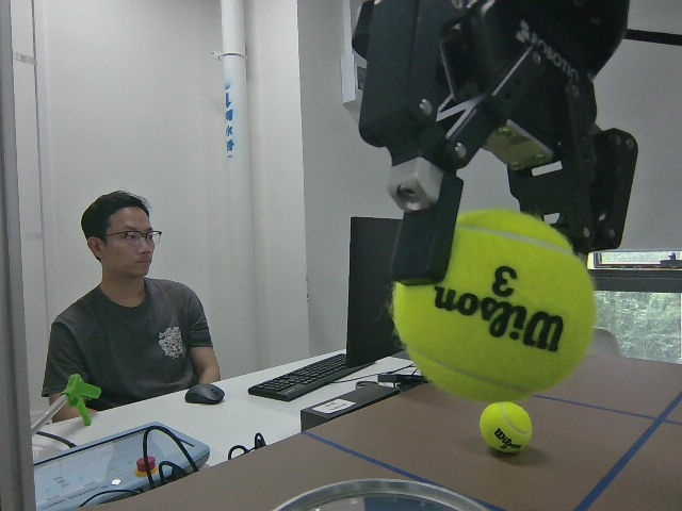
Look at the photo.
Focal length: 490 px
**What's the distance to the spot at column 306, row 461 from the camera position? Round it.**
0.7 meters

**I want to know how far the spot at column 278, row 92 is from the camera. Round it.**
2.6 meters

**Estimate depth: the spot at column 180, row 193. Round it.**
2.7 meters

**Tell me the distance between the spot at column 248, row 134 and the spot at column 278, row 92. Round it.**
0.3 meters

**Who's farther from the camera here, the spot at column 405, row 325 or the spot at column 248, row 134?**
the spot at column 248, row 134

**Camera distance of the spot at column 197, row 89? Round it.**
2.8 meters

**Depth to the spot at column 270, row 92, please. Round it.**
2.6 meters

**What's the straight distance from the spot at column 270, row 92 over to the spot at column 405, row 325? Round it.**
2.6 meters

